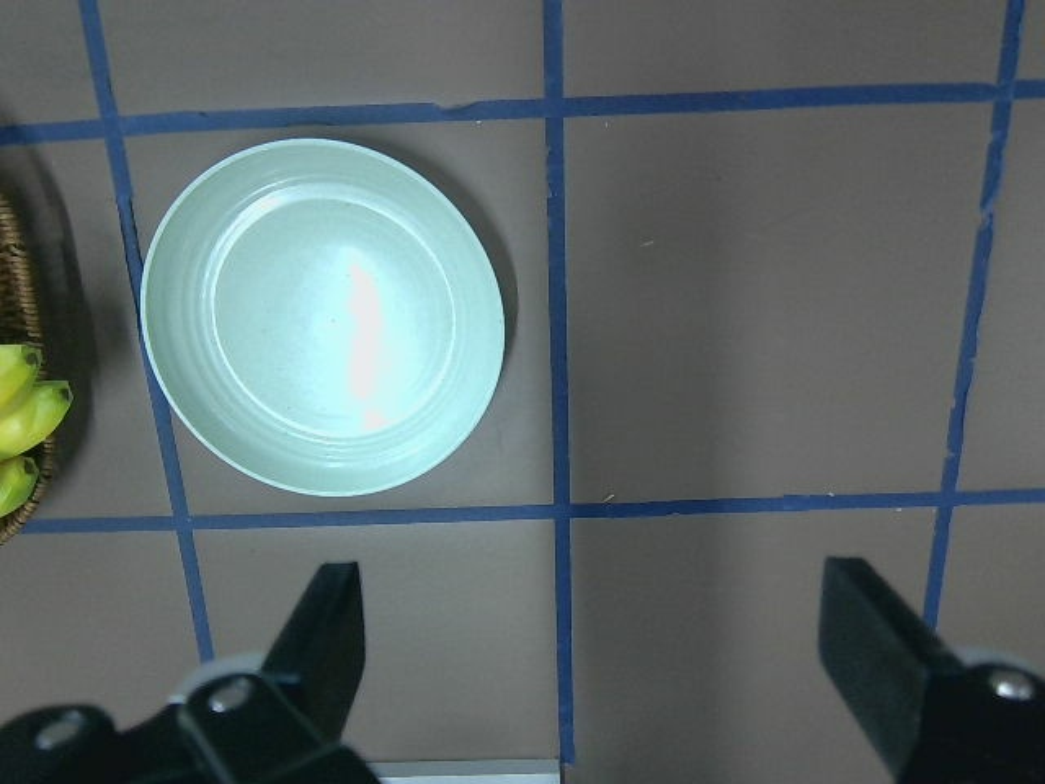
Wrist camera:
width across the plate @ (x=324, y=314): 19.6 centimeters.
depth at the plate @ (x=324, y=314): 43.5 centimeters.
